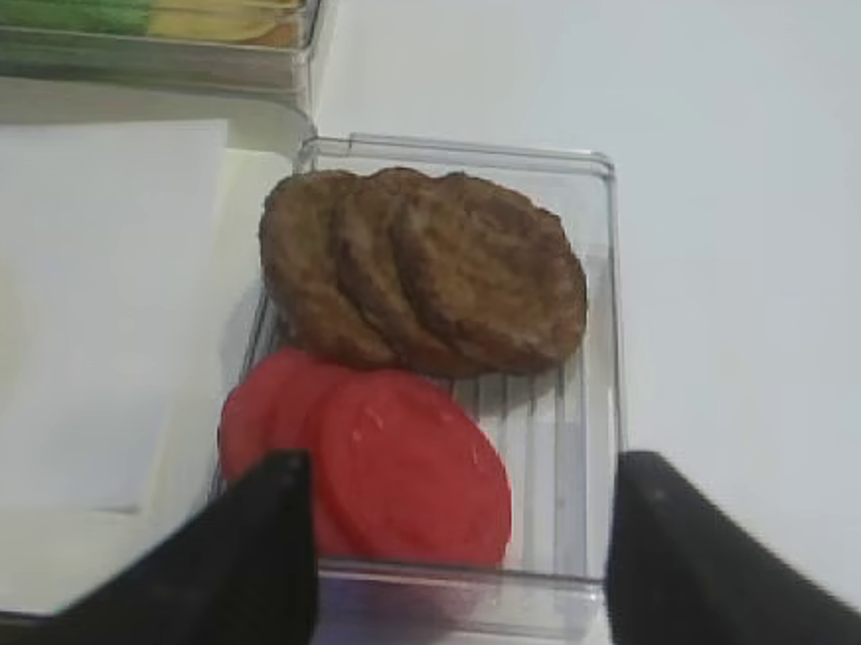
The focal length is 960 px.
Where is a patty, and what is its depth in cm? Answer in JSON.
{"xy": [330, 328], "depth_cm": 34.4}
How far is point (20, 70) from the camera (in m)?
0.452
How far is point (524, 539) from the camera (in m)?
0.349
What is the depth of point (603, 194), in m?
0.410
